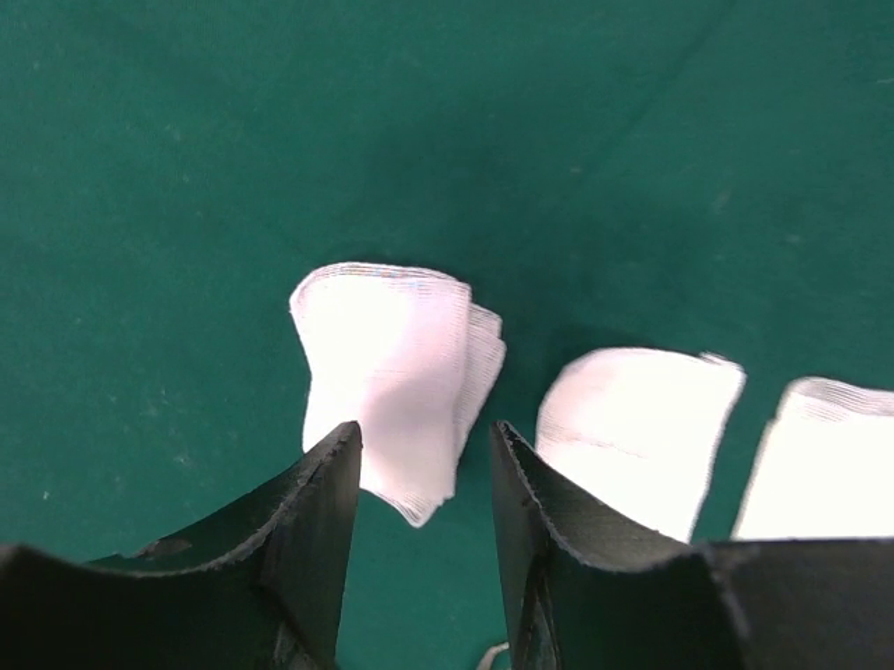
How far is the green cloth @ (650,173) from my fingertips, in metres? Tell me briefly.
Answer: Distance from the claw tips to the green cloth @ (650,173) is estimated at 0.086 metres.
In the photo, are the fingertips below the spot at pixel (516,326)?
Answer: Yes.
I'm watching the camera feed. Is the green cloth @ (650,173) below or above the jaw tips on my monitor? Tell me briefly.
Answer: The green cloth @ (650,173) appears above the jaw tips in the shot.
